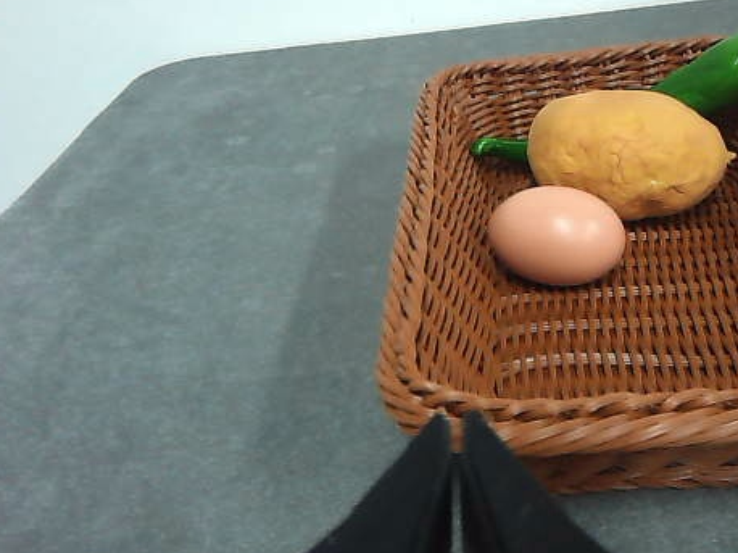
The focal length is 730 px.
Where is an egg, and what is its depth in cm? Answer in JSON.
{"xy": [558, 234], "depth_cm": 30.5}
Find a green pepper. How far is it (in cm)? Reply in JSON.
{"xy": [732, 68], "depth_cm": 37.0}
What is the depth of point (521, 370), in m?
0.29
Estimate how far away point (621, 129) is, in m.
0.33
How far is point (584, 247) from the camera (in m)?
0.30
